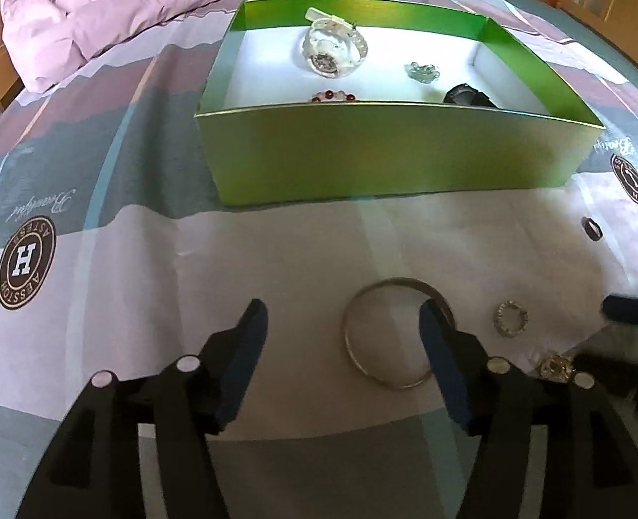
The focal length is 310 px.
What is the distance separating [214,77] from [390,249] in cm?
14.5

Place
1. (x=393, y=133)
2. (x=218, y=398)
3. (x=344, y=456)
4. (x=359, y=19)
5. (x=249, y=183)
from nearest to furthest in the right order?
(x=218, y=398), (x=344, y=456), (x=393, y=133), (x=249, y=183), (x=359, y=19)

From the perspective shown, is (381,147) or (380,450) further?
(381,147)

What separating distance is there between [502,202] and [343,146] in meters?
0.129

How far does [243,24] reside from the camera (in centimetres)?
22.5

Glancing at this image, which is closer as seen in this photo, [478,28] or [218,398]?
[218,398]

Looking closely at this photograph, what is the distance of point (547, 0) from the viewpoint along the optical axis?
2.592 ft

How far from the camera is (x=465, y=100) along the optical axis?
0.722 feet

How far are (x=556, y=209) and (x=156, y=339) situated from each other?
289 mm

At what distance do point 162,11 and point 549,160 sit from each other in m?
0.569

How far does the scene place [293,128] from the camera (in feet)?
0.456

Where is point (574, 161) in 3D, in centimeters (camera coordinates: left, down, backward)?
(-19.9, -7.1, -17.4)

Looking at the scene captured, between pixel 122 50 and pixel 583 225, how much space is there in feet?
1.977

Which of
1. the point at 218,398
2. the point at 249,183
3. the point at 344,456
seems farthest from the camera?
the point at 249,183

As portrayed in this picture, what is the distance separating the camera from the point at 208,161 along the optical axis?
0.498ft

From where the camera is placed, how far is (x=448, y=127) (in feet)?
0.475

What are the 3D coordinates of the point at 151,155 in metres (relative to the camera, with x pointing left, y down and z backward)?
(0.130, -0.075, -0.204)

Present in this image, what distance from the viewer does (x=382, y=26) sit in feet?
0.823

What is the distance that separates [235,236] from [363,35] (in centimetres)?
24.9

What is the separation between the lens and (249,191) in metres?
0.177

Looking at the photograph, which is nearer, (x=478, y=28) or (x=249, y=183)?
(x=249, y=183)

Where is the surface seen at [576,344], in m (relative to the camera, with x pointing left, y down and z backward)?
(-0.162, 0.061, -0.143)

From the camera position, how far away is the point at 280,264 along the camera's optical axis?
0.172 metres
